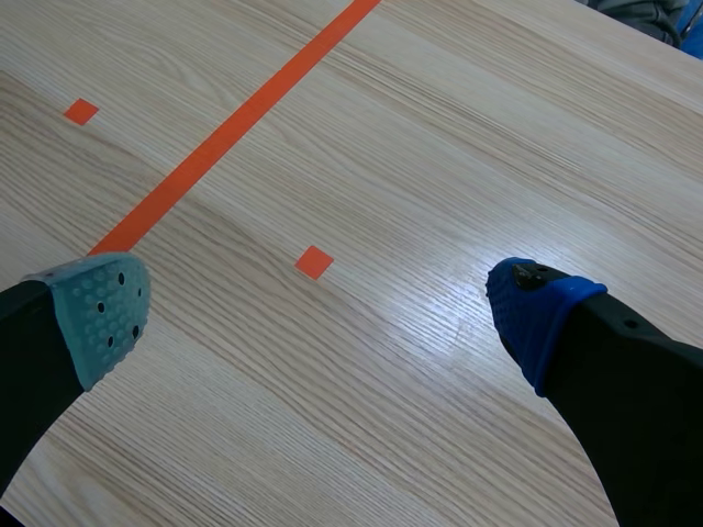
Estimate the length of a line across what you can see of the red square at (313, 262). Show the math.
Physical size ≈ 1.9 cm
Edges: (306, 274), (322, 251)
Apparent size = sqrt((322 - 306)^2 + (274 - 251)^2) = 28 px
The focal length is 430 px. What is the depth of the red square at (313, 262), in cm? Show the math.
Depth = focal length * physical size / apparent size = 430 * 1.9 / 28 = 29.2 cm
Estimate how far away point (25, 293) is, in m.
0.076
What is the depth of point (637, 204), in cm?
35.0
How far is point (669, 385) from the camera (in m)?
0.063
